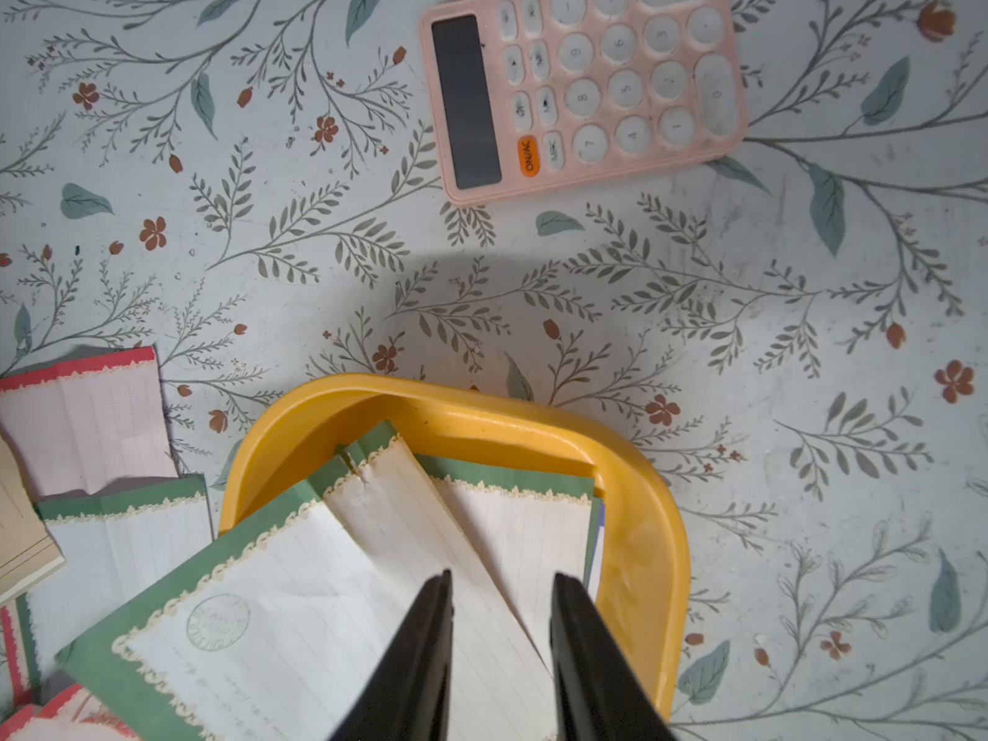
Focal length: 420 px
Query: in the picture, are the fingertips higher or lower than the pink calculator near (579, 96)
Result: Lower.
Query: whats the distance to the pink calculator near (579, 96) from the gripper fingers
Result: 0.190 metres.
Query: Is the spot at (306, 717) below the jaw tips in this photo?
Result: Yes.
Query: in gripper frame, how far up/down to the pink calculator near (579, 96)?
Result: Up by 0.105 metres.
